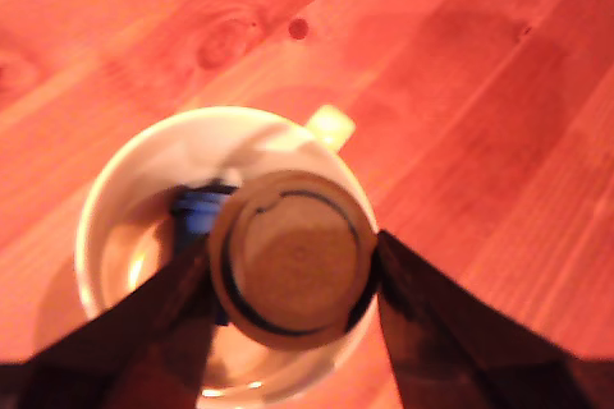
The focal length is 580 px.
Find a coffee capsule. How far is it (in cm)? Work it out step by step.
Pixel: (294, 253)
Endpoints: (280, 169), (308, 349)
Apparent size = √((308 − 280)² + (349 − 169)²) = 182 px
Real size ≈ 3.6 cm
Distance = focal length × real size / apparent size = 580 × 3.6 / 182 = 11.5 cm
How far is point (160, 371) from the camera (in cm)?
8.7
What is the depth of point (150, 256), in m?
0.211
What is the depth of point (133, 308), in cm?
9.3
